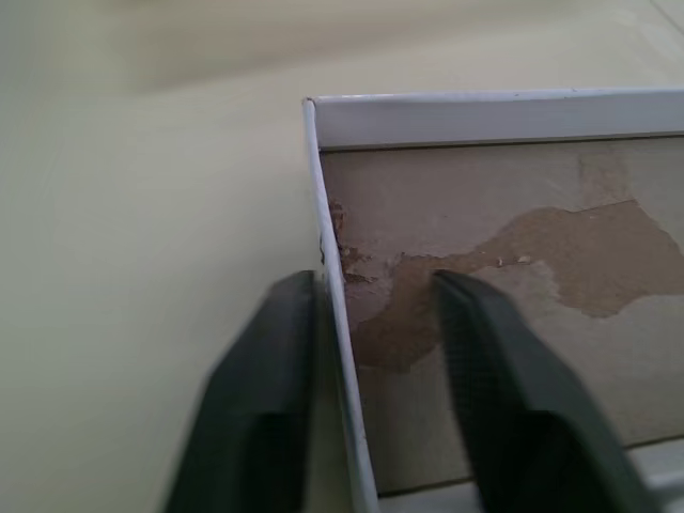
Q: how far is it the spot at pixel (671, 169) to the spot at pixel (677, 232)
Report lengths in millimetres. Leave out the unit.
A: 21
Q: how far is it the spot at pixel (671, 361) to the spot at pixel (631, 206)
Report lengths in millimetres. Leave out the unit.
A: 45
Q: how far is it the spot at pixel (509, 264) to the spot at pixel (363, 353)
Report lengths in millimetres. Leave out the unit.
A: 47
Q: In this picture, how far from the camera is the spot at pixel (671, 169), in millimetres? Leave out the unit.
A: 132
